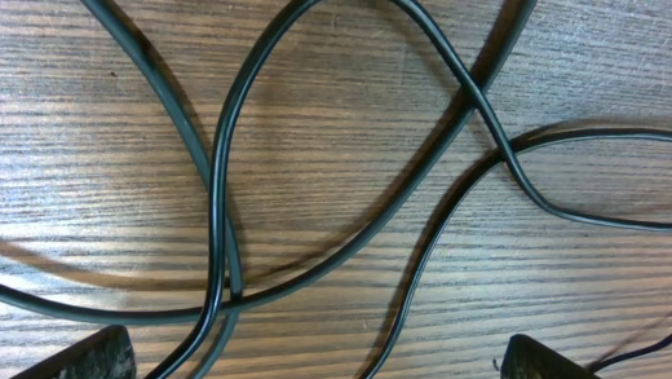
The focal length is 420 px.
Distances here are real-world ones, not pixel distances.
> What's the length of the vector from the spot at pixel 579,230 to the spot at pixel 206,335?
147 mm
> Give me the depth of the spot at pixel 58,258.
114 mm
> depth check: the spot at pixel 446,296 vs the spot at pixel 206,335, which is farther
The spot at pixel 446,296
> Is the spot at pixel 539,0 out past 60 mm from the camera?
Yes
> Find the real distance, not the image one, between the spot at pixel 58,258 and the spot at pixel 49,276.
7 mm
